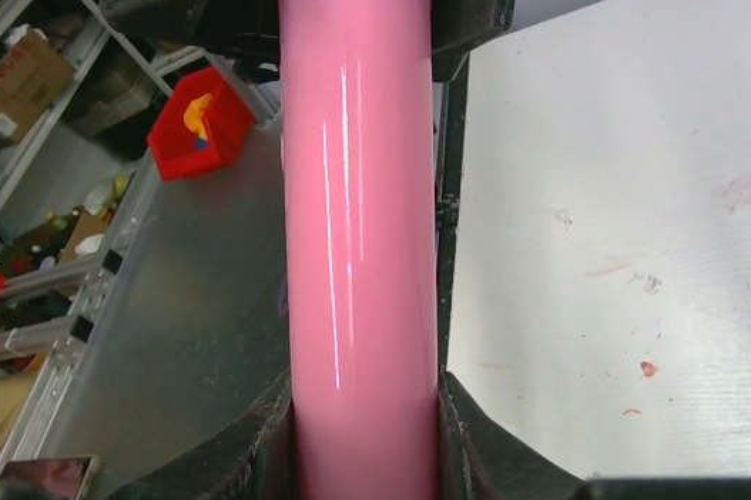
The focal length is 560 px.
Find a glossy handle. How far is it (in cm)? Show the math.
Location: (365, 250)
Opposite edges: (288, 307), (435, 305)
Size in pixels = sqrt((435 - 288)^2 + (307 - 305)^2) = 147 px
Actual size ≈ 3.2 cm
Distance = focal length * actual size / size in pixels = 560 * 3.2 / 147 = 12.2 cm
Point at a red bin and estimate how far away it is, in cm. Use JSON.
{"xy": [200, 123], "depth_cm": 88.1}
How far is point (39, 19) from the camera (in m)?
2.255
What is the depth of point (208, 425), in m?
0.571
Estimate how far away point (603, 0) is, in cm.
65.4
